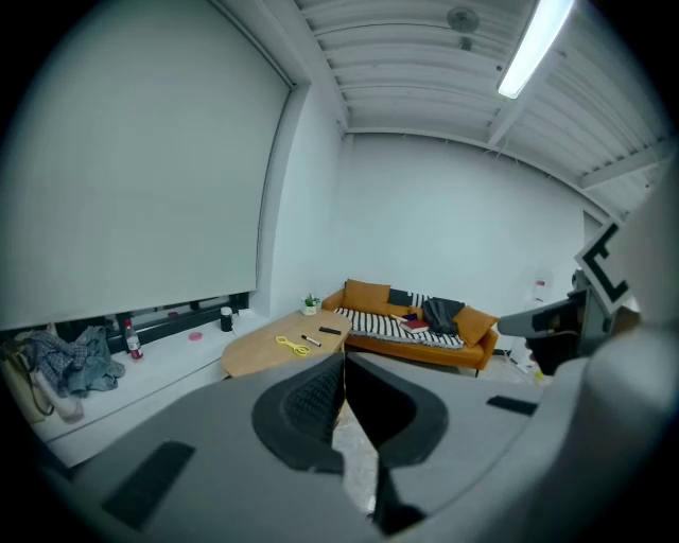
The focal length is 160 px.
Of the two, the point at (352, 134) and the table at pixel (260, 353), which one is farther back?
the point at (352, 134)

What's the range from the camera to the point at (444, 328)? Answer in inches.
approximately 53.9 in

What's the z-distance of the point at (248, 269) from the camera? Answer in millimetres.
approximately 1116 mm

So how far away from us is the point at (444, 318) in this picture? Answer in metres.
approximately 1.505 m

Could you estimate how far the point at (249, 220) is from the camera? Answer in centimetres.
approximately 105.6 cm

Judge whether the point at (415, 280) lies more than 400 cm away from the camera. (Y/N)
N

